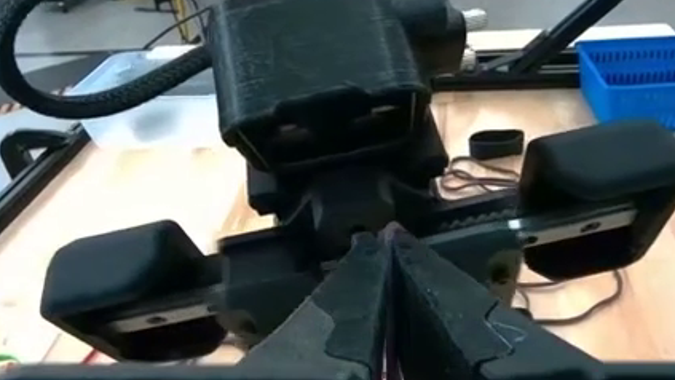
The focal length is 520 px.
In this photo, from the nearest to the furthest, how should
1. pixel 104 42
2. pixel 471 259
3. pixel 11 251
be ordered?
pixel 471 259
pixel 11 251
pixel 104 42

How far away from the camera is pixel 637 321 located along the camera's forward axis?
1.100 feet

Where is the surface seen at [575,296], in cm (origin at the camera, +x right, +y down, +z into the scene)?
(16.4, 7.3, 35.6)

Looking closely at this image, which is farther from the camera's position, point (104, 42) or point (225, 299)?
point (104, 42)

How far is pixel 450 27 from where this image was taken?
0.118m

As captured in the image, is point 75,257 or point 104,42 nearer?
point 75,257

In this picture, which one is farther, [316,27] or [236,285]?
[236,285]

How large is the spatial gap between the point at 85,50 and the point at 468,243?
3.535 m

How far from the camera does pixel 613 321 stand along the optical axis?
337 mm

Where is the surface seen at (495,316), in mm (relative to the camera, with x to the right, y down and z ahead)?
(21, 17, 71)

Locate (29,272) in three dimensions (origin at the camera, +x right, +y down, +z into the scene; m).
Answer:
(-0.259, 0.069, 0.437)

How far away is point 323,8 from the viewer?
0.388ft

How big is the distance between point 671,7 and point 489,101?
2.648 meters

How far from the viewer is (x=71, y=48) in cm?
321.7

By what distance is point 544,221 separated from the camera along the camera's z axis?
144 millimetres

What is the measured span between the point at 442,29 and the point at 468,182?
1.197 ft

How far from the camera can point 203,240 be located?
1.463 feet

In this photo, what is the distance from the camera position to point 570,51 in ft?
1.927

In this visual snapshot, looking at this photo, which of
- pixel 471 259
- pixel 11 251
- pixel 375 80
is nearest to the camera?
pixel 375 80

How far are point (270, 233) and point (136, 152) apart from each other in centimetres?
46.8

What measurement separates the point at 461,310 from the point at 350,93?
56 mm

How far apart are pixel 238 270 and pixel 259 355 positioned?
0.087m

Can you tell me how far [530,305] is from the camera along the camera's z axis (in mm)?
355
